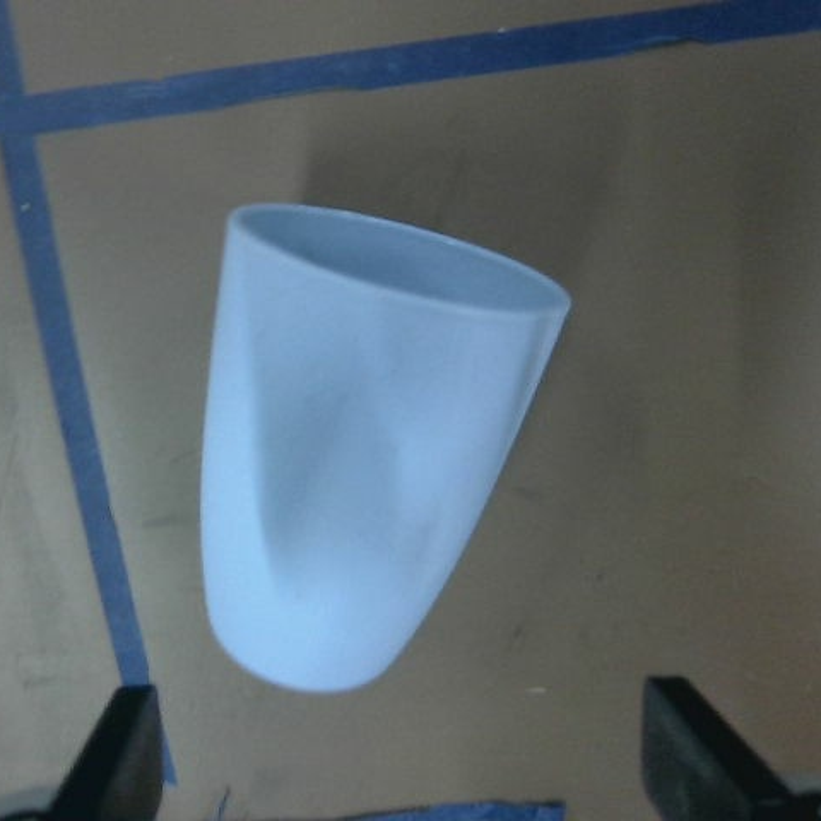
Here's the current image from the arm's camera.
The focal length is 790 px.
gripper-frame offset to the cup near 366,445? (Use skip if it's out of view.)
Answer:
Left 0.5 cm / up 4.8 cm / forward 2.8 cm
